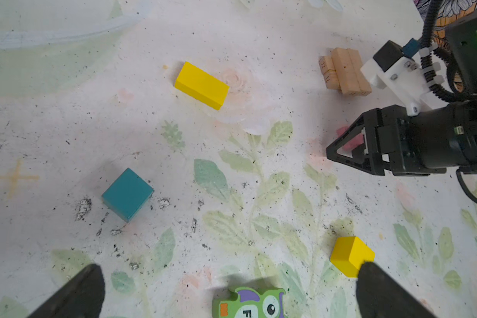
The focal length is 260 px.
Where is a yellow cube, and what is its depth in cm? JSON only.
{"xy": [351, 253], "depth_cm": 28.9}
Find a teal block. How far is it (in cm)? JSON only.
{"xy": [126, 195], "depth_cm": 22.2}
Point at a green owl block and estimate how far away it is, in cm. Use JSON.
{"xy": [250, 316], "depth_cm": 23.5}
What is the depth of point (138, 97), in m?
0.291
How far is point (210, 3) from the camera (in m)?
0.389
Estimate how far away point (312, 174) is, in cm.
34.3
